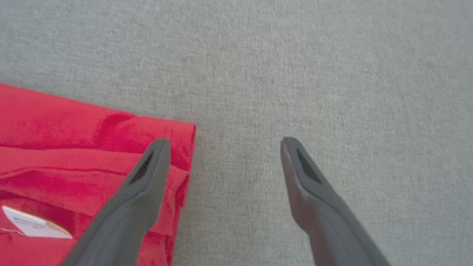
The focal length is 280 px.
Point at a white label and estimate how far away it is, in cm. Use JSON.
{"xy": [33, 223], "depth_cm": 13.8}
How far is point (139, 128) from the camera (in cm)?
17.1
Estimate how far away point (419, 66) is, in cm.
25.3
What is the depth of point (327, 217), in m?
0.07
